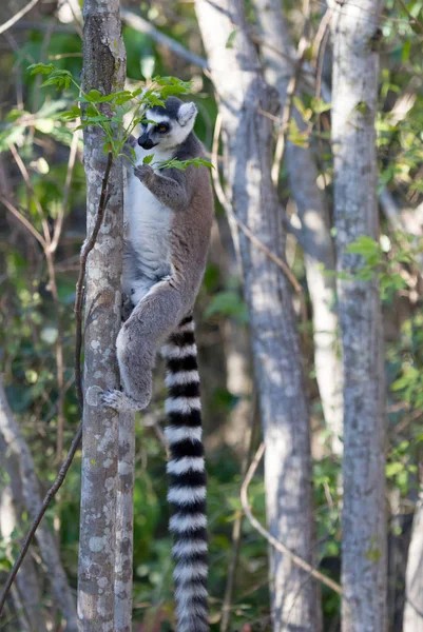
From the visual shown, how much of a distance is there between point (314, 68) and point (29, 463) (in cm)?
381

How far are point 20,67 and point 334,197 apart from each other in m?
8.08

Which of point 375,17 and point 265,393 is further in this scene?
point 265,393

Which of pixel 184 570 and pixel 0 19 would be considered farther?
pixel 0 19

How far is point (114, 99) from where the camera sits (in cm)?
497

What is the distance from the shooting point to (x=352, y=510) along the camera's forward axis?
912 centimetres

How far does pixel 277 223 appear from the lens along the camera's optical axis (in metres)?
10.4

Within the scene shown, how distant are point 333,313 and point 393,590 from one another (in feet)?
7.06

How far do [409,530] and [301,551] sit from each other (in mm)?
2249

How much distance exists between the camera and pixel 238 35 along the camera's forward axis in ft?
34.0

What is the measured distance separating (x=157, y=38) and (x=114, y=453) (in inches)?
335

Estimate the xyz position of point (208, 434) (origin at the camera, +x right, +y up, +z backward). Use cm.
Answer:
(-4, -150, -2005)

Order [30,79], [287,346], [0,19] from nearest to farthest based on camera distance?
[287,346]
[30,79]
[0,19]

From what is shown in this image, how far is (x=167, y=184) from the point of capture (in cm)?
795

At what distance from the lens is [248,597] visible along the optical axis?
44.0 ft

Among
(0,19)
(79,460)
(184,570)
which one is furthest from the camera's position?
(0,19)

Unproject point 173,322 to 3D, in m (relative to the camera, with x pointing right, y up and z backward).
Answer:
(-0.19, -0.04, -8.10)

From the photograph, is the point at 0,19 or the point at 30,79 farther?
the point at 0,19

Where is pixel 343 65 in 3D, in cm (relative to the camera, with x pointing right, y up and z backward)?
(74, 140, -884)

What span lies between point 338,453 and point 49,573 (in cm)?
266

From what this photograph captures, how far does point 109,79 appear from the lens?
5.47 m

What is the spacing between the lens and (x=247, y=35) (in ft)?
34.2

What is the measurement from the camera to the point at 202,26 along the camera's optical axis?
34.4 feet
